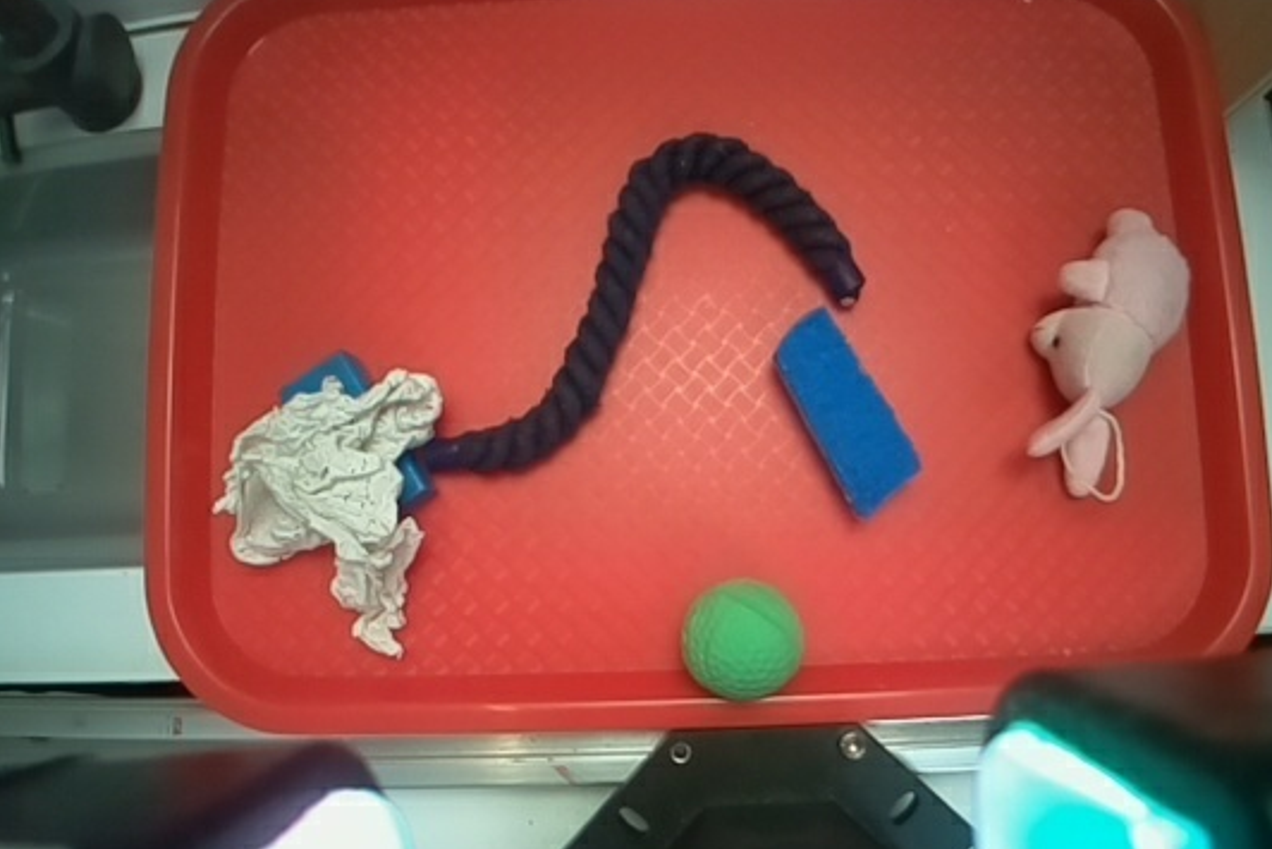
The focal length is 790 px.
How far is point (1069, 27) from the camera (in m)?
0.31
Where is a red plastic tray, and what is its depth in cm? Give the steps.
Location: (696, 70)
Edge pixels: (150, 345), (1250, 307)
Size in the image = sqrt((1250 - 150)^2 + (345 - 307)^2) = 1101 px
Real size: about 41.0 cm
Depth = focal length * real size / size in the image = 790 * 41.0 / 1101 = 29.4 cm
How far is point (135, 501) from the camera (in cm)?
28.9
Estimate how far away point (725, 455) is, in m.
0.29
